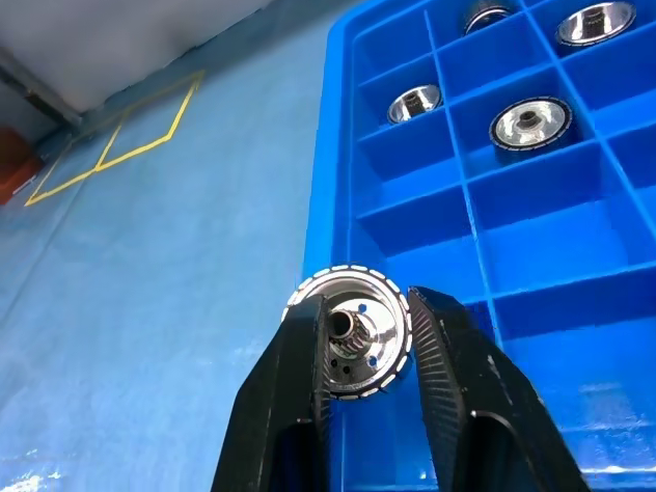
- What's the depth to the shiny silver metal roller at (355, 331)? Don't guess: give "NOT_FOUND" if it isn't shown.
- roughly 0.110 m
